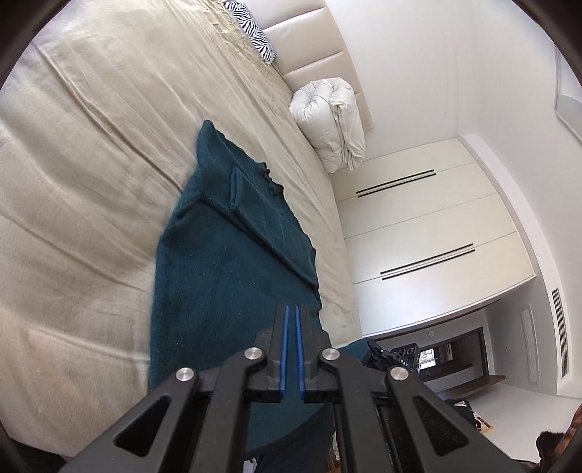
[INFO] larger camera distance point column 384, row 293 or point column 116, row 296: Point column 384, row 293.
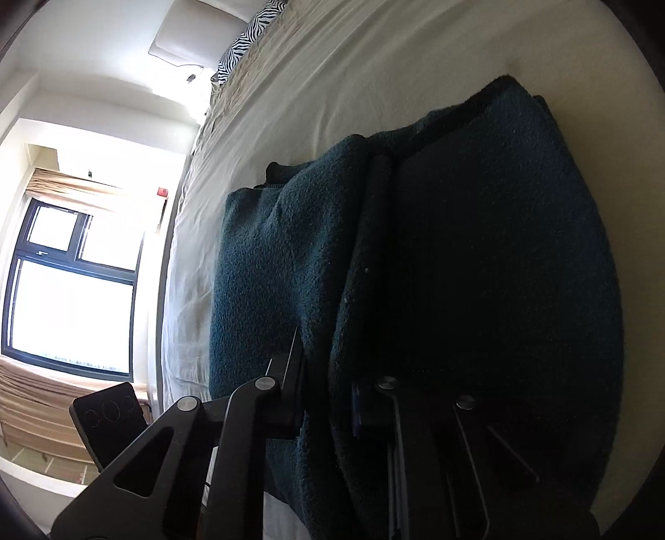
[INFO] larger camera distance point column 182, row 118 or point column 527, row 175: Point column 182, row 118.
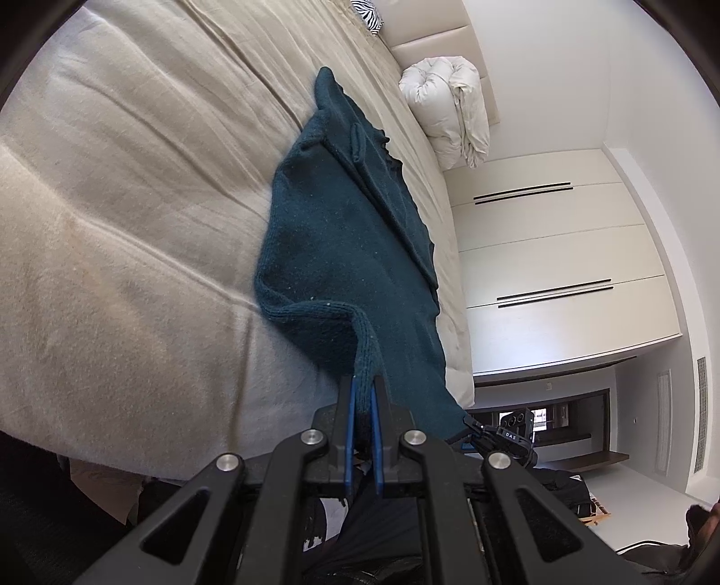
[INFO] larger camera distance point column 467, row 201 or point column 150, row 398: Point column 467, row 201.
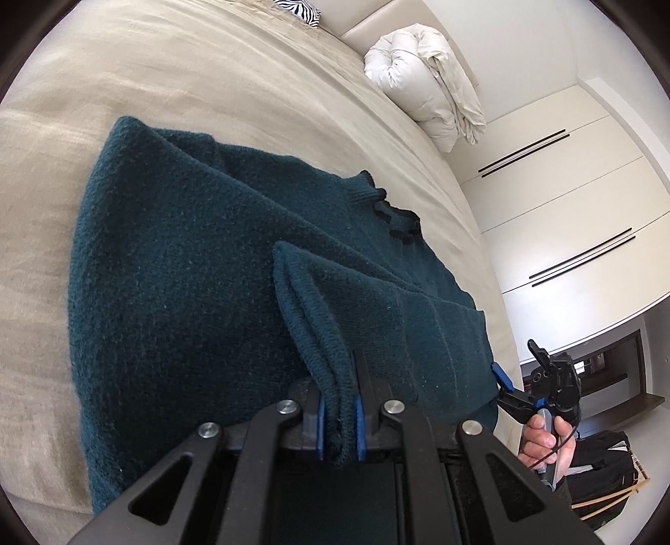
[INFO] larger camera distance point column 330, row 83 or point column 421, row 304: Point column 330, row 83.
